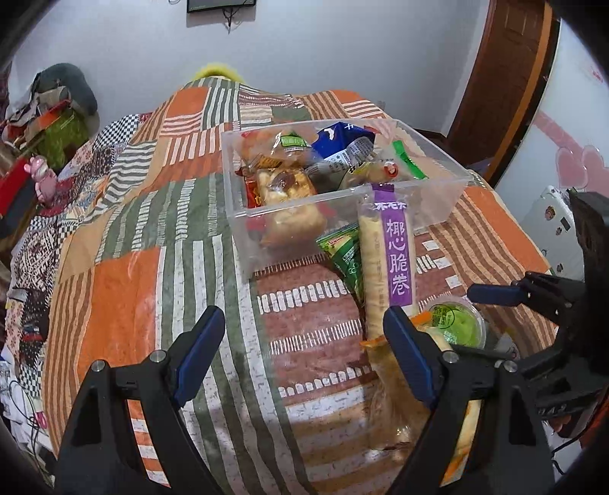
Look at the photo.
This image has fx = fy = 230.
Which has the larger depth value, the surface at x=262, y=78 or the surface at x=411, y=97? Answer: the surface at x=411, y=97
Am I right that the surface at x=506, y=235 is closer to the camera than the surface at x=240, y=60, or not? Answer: yep
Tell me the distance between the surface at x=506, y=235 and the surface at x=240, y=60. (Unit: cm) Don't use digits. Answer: one hundred fifty-five centimetres
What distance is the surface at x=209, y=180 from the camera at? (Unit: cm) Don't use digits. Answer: thirty centimetres
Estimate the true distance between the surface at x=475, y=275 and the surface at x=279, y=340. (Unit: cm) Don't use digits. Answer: twenty-one centimetres
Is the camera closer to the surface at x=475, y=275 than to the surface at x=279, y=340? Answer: nope
